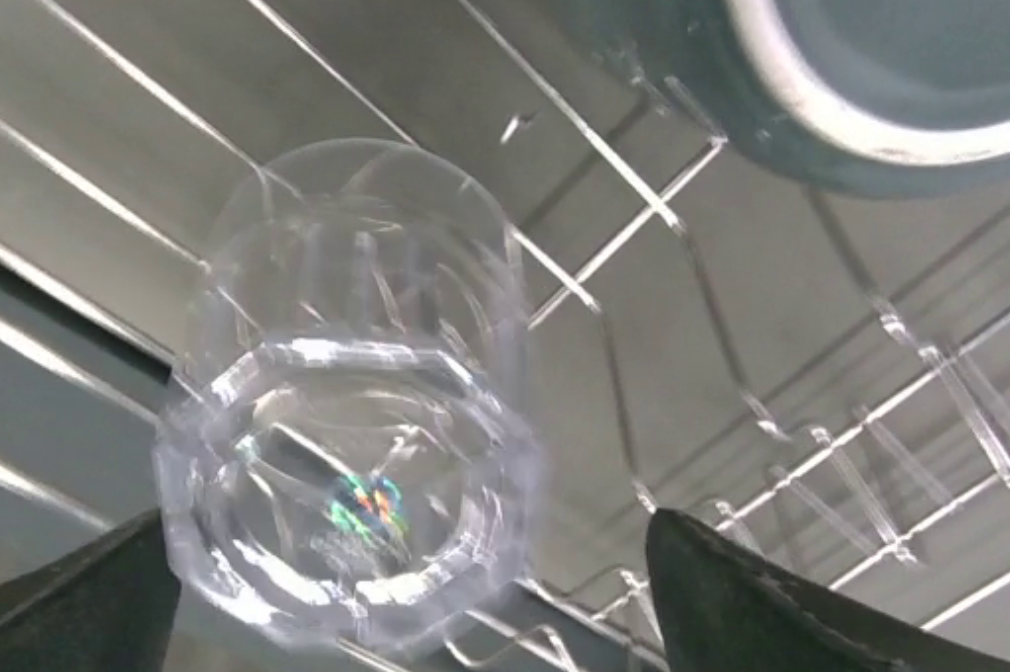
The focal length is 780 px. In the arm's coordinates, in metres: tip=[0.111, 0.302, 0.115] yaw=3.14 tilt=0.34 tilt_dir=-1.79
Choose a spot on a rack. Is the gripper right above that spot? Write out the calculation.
Rack: pixel (1009, 443)
Going straight down, the gripper lands at: (415, 524)
Gap right in the picture ~ 0.224 m
Gap up in the picture ~ -0.055 m (as if seen from straight overhead; perspective puts the point's pixel above the landing spot)
Picture right, in the arm's axes = (cos(yaw), sin(yaw)) = (cos(3.14), sin(3.14)) = (-1.000, 0.002)
Picture up, in the arm's axes = (-sin(yaw), cos(yaw)) = (-0.002, -1.000)
Move = gap right * picture right + gap up * picture up = 0.224 * (-1.000, 0.002) + (-0.055) * (-0.002, -1.000) = (-0.224, 0.055) m
Goal = tip + move = (0.111, 0.302) + (-0.224, 0.055) = (-0.113, 0.357) m
Length of the move = sqrt((-0.224)**2 + 0.055**2) = 0.231 m
Lined up (within 0.02 m)? 0.231 >= 0.02, so no
